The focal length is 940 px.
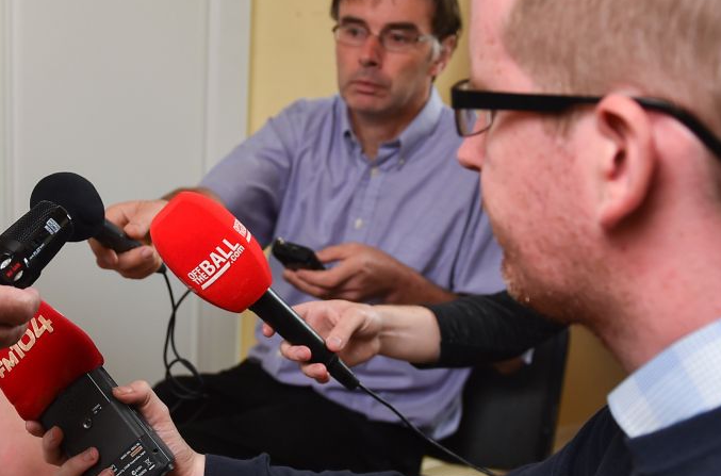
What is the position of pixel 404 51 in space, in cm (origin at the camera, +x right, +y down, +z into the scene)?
(11, -47, 239)

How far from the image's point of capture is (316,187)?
245cm

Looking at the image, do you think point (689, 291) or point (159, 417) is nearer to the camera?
point (689, 291)

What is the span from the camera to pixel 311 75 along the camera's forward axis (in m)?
2.86

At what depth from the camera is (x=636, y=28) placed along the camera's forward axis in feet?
2.49

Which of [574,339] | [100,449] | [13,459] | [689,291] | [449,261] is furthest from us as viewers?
[574,339]

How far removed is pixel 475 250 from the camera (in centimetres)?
229

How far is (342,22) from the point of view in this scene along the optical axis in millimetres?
2456

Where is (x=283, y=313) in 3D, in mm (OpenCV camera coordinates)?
(-104, 102, 1269)

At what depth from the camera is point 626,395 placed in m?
0.82

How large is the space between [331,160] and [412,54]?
13.2 inches

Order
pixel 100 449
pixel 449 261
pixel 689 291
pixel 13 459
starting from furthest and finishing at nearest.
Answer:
pixel 449 261, pixel 13 459, pixel 100 449, pixel 689 291

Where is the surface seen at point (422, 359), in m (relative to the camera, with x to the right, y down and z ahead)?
(0.11, 0.23, 1.83)

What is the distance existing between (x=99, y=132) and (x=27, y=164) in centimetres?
22

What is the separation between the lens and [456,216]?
2.33 meters

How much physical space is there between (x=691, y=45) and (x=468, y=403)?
1566 mm

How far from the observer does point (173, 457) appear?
1.09 m

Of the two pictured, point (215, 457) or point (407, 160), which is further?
point (407, 160)

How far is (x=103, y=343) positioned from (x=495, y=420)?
3.63 feet

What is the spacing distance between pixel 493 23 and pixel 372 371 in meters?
1.45

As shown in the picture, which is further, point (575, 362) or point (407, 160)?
point (575, 362)

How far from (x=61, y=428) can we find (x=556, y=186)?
0.63 metres

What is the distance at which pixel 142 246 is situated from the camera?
1618mm
